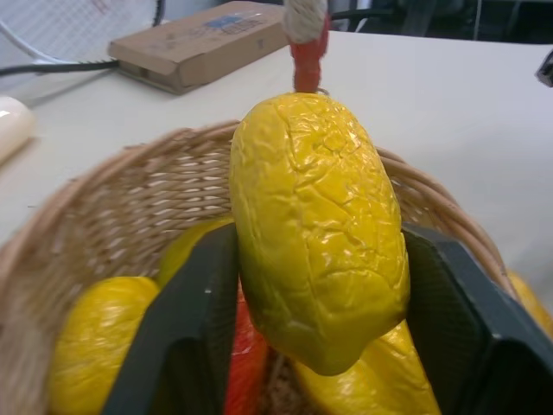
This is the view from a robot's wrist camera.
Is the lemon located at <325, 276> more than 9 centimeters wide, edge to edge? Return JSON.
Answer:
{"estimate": false}
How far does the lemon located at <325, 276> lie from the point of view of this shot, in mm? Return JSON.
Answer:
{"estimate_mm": 71}
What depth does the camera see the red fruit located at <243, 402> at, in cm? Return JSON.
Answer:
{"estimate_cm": 14.6}
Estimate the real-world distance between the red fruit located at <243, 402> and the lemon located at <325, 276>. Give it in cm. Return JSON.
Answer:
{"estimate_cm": 10.6}
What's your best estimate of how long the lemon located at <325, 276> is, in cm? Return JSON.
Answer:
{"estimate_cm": 7.5}
